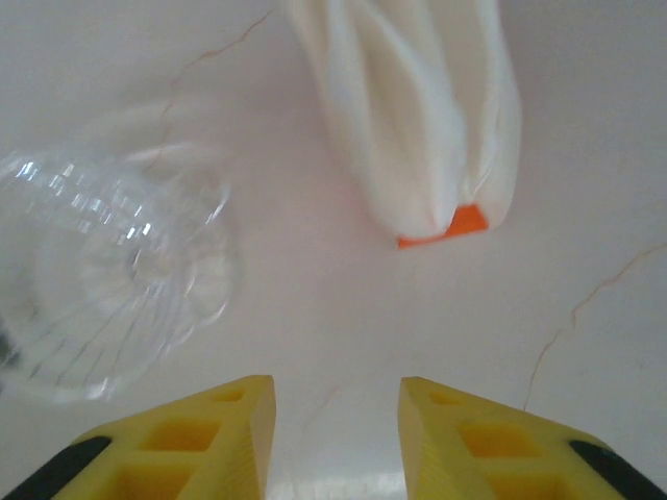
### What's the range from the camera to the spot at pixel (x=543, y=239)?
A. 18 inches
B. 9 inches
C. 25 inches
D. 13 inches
B

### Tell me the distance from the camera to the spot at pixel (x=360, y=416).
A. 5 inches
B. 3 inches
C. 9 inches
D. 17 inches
C

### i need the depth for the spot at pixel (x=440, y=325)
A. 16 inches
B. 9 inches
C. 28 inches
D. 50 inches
B

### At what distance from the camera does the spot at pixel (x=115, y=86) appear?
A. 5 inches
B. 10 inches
B

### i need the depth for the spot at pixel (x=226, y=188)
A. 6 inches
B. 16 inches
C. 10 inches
C

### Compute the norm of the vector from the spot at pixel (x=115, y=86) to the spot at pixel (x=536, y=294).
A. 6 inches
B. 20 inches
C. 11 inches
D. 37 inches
C

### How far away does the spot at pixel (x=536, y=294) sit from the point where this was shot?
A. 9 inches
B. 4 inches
A

